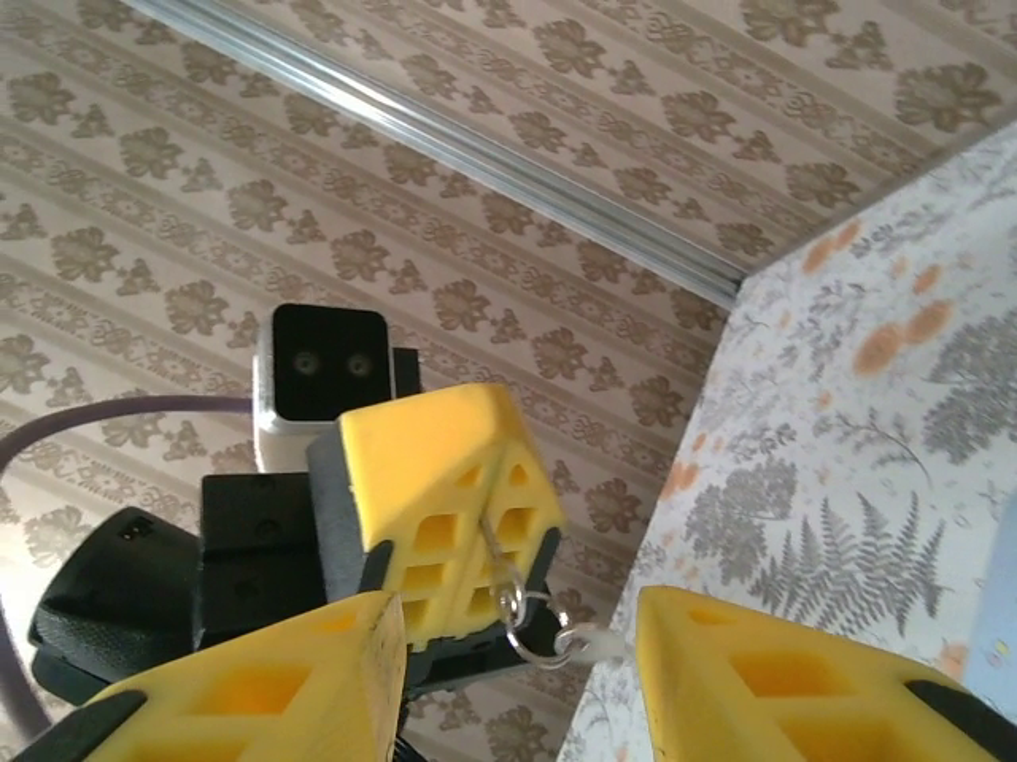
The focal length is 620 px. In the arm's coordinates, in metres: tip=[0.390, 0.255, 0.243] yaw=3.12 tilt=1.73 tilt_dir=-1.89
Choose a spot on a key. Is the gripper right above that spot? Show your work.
Key: at (514, 602)
Going straight down, the gripper lands: right of the picture
Offset right in the picture: about -0.020 m
Offset up in the picture: about 0.052 m
Picture right, in the arm's axes = (cos(yaw), sin(yaw)) = (cos(3.12), sin(3.12)) = (-1.000, 0.022)
Picture up, in the arm's axes = (-sin(yaw), cos(yaw)) = (-0.022, -1.000)
Move = offset right * picture right + offset up * picture up = -0.020 * (-1.000, 0.022) + 0.052 * (-0.022, -1.000) = (0.019, -0.052) m
New position = tip + move = (0.390, 0.255) + (0.019, -0.052) = (0.409, 0.203) m
Distance to move = sqrt(0.019^2 + (-0.052)^2) = 0.055 m
Lined up (within 0.02 m)? 0.055 >= 0.02, so no
